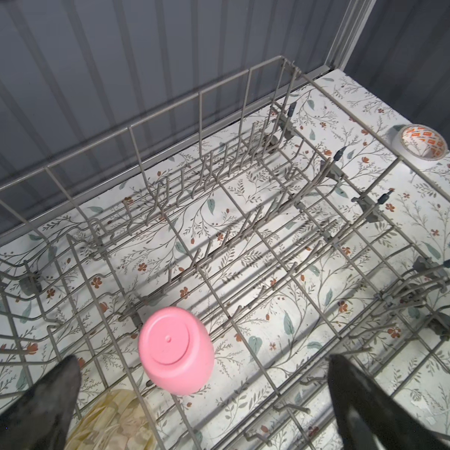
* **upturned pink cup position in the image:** (176, 351)
